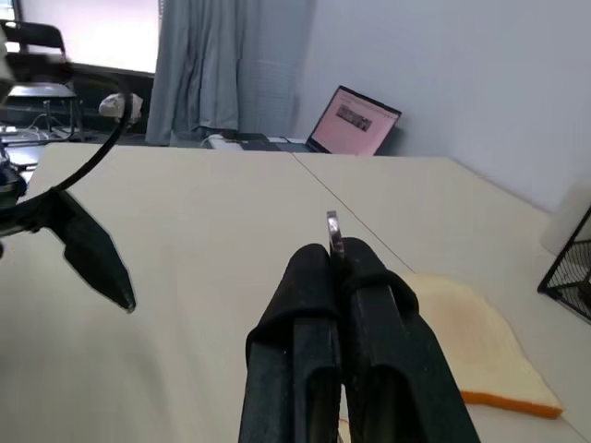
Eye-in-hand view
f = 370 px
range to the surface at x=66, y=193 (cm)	21.2
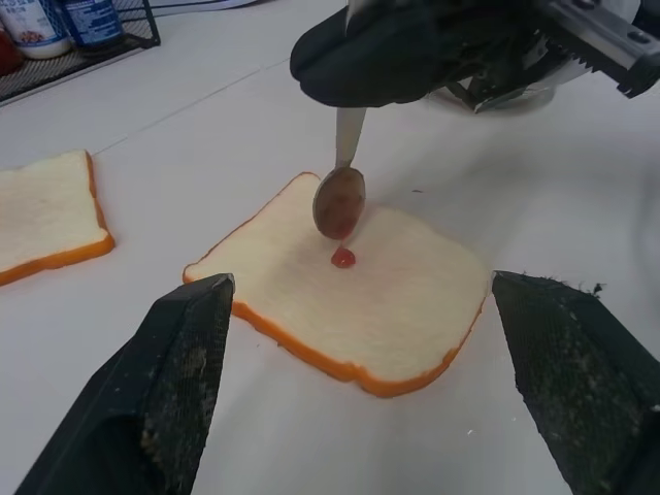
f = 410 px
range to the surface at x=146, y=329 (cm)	7.0
